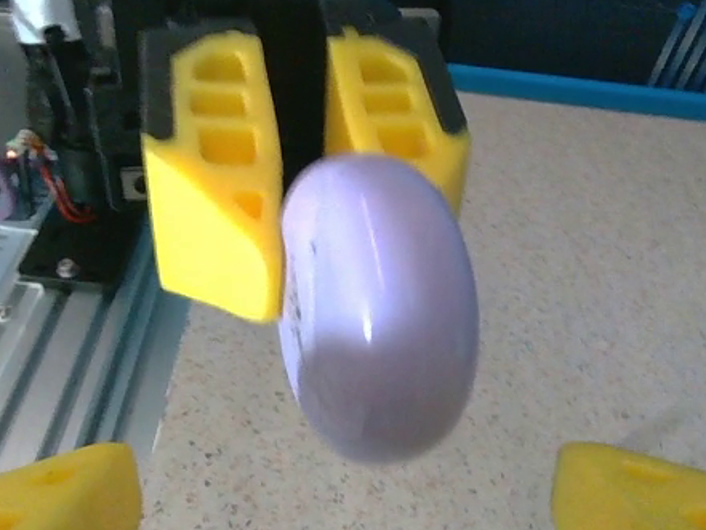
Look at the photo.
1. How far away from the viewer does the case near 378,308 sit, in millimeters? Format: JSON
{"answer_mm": 86}
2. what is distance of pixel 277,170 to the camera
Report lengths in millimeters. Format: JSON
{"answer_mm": 117}
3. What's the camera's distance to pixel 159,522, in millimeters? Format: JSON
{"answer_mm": 333}
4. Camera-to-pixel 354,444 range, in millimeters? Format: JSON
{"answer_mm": 98}
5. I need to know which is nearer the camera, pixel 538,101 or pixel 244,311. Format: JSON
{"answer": "pixel 244,311"}
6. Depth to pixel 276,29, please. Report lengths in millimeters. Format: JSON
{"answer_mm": 157}
